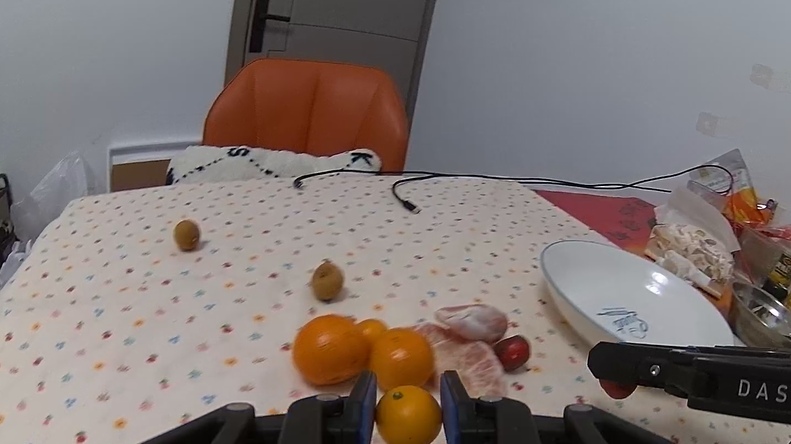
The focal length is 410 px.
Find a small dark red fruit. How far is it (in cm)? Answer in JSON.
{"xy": [514, 351], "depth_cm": 26.4}
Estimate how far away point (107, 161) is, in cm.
127.1
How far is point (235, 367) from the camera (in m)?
0.231
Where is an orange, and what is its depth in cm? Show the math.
Location: (330, 351)
Edge pixels: (299, 371), (358, 330)
Size in the image = √((358 - 299)² + (371 - 330)²) = 72 px
Actual size ≈ 4.1 cm
Distance from the camera = focal length · actual size / size in the image = 410 · 4.1 / 72 = 23.3 cm
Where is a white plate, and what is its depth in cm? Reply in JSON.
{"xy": [612, 294], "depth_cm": 38.9}
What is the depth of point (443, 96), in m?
1.666
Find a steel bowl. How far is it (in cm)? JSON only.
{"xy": [752, 316], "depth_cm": 33.5}
